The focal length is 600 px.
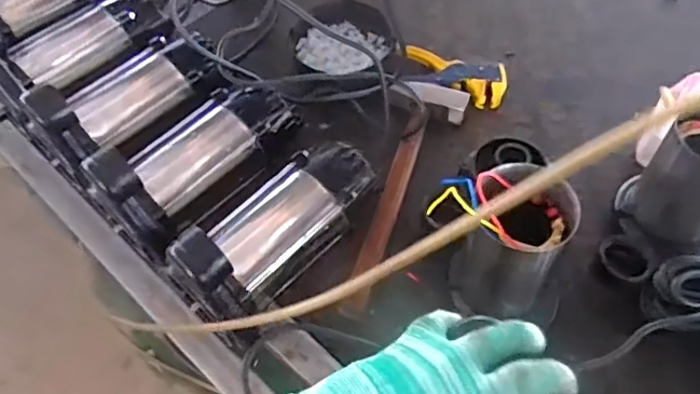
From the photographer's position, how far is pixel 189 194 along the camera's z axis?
66.2 cm

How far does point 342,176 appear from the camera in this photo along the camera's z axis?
0.65m

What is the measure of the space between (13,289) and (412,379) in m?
1.59

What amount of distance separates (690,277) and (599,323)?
102 millimetres

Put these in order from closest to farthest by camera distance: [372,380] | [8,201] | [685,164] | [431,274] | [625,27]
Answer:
[372,380]
[685,164]
[431,274]
[625,27]
[8,201]

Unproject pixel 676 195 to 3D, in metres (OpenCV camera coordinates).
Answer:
(0.333, -0.001, 0.599)

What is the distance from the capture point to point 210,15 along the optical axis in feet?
2.94

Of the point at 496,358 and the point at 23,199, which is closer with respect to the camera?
the point at 496,358

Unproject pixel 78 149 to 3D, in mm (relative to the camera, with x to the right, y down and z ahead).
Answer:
(-297, -52, 665)

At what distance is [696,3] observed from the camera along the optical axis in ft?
2.86

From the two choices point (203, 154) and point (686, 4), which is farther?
point (686, 4)

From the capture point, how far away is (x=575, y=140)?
30.79 inches

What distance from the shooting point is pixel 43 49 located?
0.76m

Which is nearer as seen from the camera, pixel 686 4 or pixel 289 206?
pixel 289 206

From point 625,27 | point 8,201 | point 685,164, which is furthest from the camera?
point 8,201

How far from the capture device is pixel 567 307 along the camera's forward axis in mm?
648

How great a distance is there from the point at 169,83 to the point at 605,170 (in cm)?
55.0

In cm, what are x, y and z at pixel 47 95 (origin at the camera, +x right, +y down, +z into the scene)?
(-31.2, -10.5, 62.9)

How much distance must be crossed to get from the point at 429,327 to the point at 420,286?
0.869ft

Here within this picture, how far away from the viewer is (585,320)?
0.64m

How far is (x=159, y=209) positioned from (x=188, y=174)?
0.06 m

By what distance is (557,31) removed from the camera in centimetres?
84.2

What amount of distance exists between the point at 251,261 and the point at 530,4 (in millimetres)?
548
